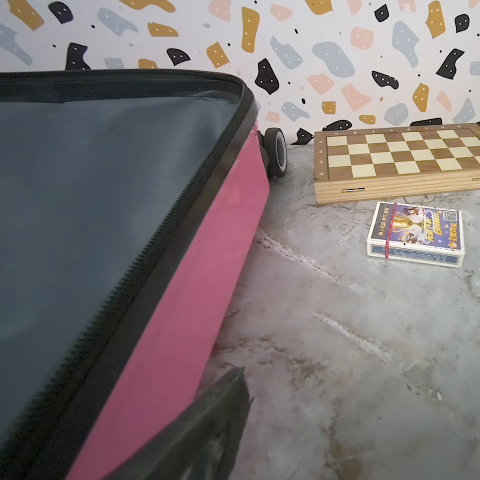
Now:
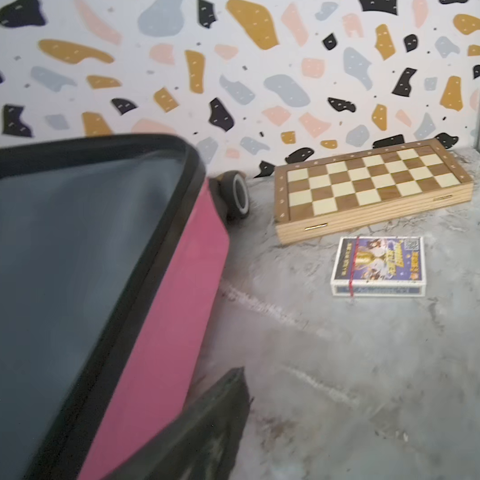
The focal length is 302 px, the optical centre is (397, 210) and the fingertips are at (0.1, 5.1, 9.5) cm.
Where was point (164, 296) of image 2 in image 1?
[204, 233]
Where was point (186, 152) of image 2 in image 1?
[242, 92]
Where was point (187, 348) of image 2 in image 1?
[222, 284]
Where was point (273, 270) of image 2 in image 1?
[307, 226]
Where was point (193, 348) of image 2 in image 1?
[229, 285]
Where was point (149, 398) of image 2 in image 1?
[186, 325]
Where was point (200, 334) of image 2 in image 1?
[235, 273]
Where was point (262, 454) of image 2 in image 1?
[292, 391]
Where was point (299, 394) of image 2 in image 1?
[330, 340]
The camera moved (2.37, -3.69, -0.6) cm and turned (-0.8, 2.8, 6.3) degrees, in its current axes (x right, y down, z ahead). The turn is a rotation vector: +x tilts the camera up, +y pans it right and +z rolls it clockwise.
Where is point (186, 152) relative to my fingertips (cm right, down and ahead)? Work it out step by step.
In image 1: (242, 92)
Lens distortion: small
Corrected for the turn = (242, 92) rotated by (0.8, -2.8, -6.3) degrees = (209, 103)
Shift in y = 103 - 152 = -49 px
Pixels from centre = 103 - 210 = -107 px
Depth = (focal length * move down - pixels from centre * move ahead) / shift = (302 * (-3.69) - (-107) * (-0.6)) / (-49) = (-1114.38 - 64.2) / (-49) = -1178.58 / (-49) = 24.1 cm
Right of the camera ≈ -16.8 cm
Down from the camera ≈ -4.3 cm
From the fingertips = (right, down, depth) - fingertips = (-16.8, -4.3, 24.1) - (0.1, 5.1, 9.5) = (-16.9, -9.4, 14.6) cm
Between the fingers? no
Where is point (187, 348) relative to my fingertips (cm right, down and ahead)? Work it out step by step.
In image 1: (222, 284)
Lens distortion: small, but non-square pixels can throw off triangulation
Estimated depth ≈ 21.1 cm
Right of the camera ≈ -14.7 cm
Down from the camera ≈ 9.0 cm
From the fingertips = (right, down, depth) - fingertips = (-14.7, 9.0, 21.1) - (0.1, 5.1, 9.5) = (-14.8, 3.9, 11.6) cm
Between the fingers? no
